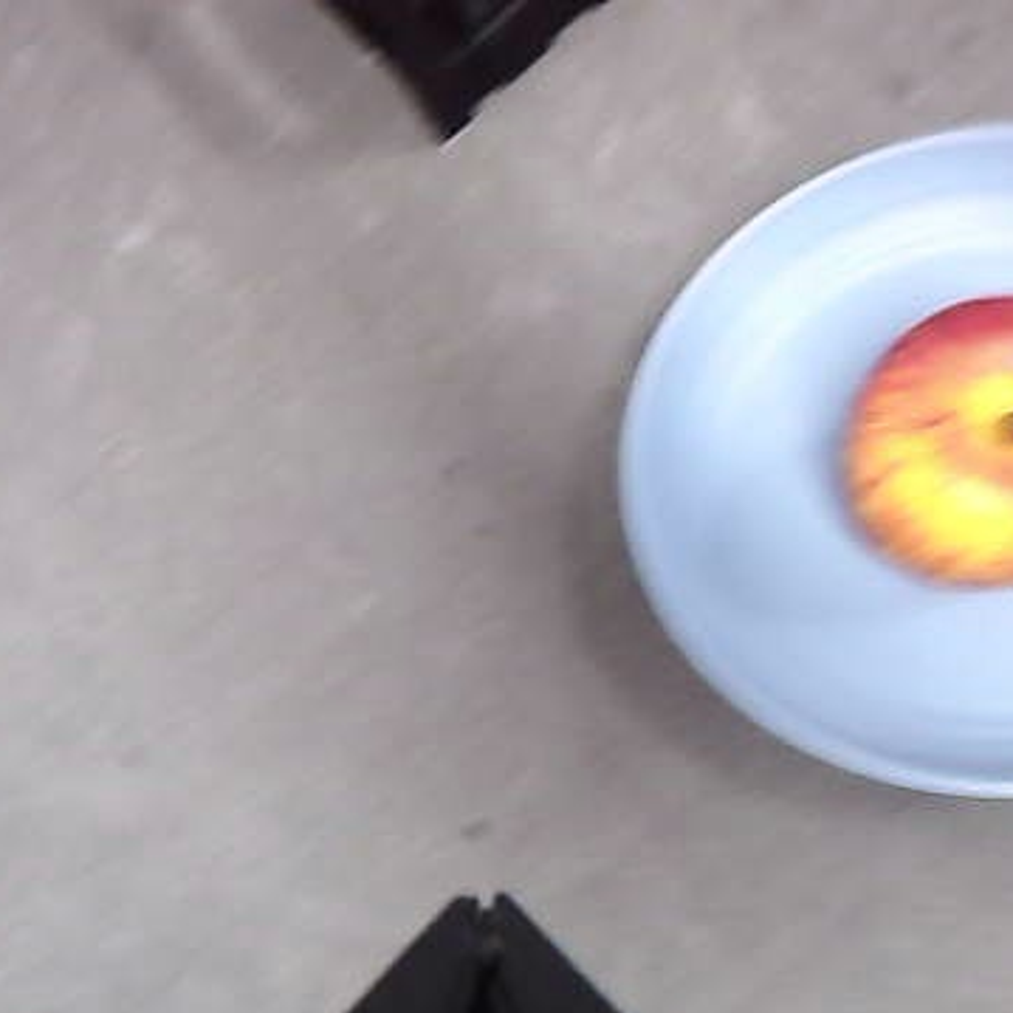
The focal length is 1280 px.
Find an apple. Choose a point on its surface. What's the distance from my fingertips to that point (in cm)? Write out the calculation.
Where the fingertips would meet: pixel (491, 986), depth ≈ 12.3 cm
Apple: pixel (997, 464), depth ≈ 32.6 cm
Forward = object depth - fingertip depth = 32.6 - 12.3 = 20.3 cm
Right of the fingertips ≈ 13.0 cm
Down from the fingertips ≈ -8.4 cm
Distance = sqrt(forward^2 + right^2 + down^2) = sqrt(20.3^2 + 13.0^2 + (-8.4)^2) = 25.5 cm
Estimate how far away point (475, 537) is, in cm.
41.9
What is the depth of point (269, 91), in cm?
49.9
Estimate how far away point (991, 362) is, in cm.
33.0
